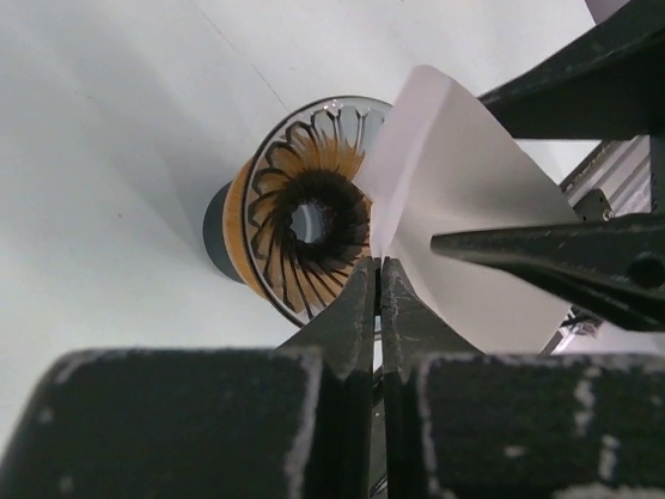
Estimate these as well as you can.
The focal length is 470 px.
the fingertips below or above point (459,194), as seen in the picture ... below
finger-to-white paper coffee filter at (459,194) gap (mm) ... 38
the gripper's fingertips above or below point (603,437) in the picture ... above
